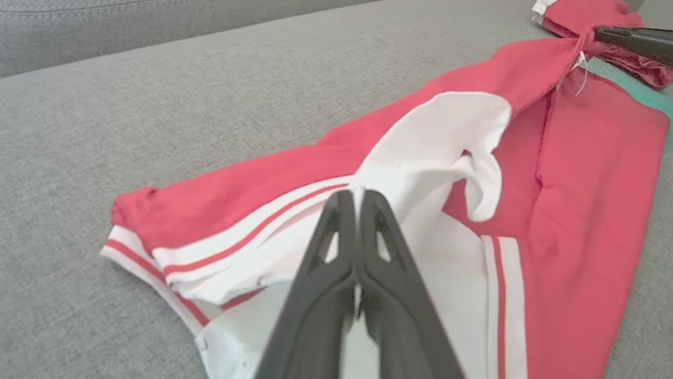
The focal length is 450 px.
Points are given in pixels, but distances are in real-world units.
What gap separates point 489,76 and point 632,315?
0.173m

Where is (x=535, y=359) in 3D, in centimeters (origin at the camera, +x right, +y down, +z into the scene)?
(8.2, 7.0, 18.3)

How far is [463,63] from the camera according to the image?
14.42 inches

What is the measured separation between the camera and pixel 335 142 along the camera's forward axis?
0.776 ft

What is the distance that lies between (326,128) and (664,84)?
39.5 cm

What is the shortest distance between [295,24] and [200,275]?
0.912 ft

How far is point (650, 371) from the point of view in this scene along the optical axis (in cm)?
20.8

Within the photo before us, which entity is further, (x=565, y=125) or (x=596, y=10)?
(x=596, y=10)

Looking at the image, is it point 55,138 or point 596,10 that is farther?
point 596,10

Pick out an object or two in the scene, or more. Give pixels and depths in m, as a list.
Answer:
- garment (582,187): 0.263 m

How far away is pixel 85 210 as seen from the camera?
0.653 feet

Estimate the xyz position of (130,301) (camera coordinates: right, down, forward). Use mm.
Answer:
(-79, 43, 175)

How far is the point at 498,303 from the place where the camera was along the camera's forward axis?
19.5cm

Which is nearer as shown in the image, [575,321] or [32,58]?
[575,321]

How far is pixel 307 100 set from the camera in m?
0.288

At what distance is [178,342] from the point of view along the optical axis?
6.65 inches

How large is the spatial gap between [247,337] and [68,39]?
37.2 cm

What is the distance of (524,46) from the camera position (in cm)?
35.2
